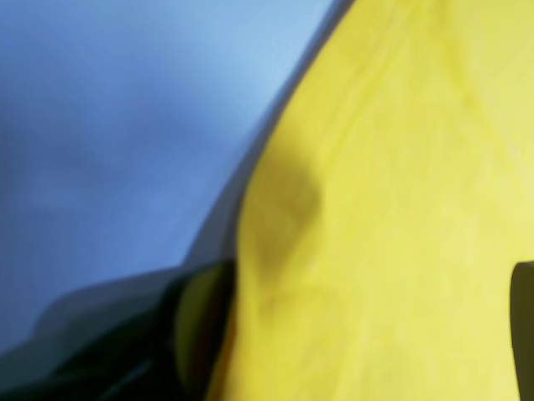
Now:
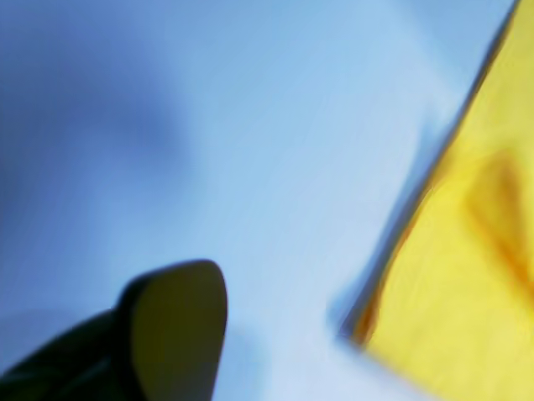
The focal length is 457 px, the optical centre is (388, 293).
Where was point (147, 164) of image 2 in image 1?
out of view
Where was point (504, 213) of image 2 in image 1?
out of view
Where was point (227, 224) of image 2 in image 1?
out of view
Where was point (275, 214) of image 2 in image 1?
out of view
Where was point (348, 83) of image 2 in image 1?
out of view
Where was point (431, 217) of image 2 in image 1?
out of view
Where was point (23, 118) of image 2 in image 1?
out of view
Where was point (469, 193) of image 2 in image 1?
out of view
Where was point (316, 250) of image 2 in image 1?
out of view
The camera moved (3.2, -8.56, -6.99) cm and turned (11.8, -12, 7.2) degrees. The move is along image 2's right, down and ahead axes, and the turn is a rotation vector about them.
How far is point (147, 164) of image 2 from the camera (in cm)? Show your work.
In image 1: out of view, so can't triangulate
Estimated depth: about 18.3 cm
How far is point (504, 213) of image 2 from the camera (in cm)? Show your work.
In image 1: out of view, so can't triangulate
Estimated depth: about 27.4 cm
